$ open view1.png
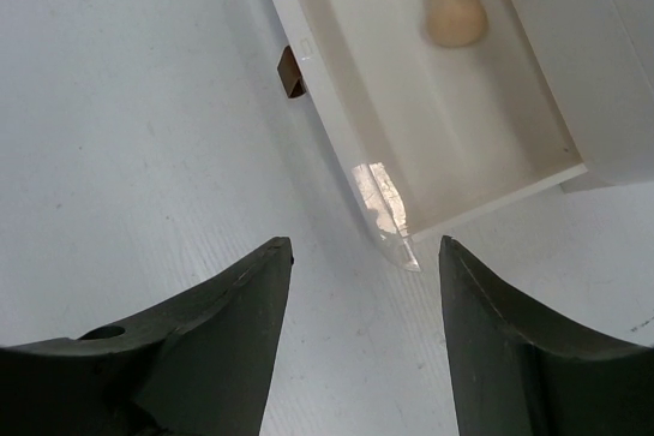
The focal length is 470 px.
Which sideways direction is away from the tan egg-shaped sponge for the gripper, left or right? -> left
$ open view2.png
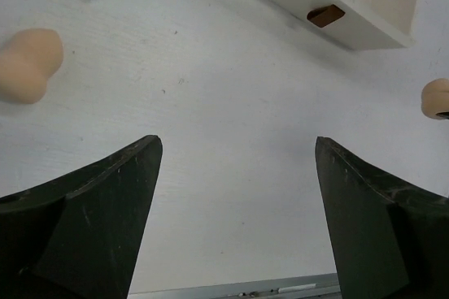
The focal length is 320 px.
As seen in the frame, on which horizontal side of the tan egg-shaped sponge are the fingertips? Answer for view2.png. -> right
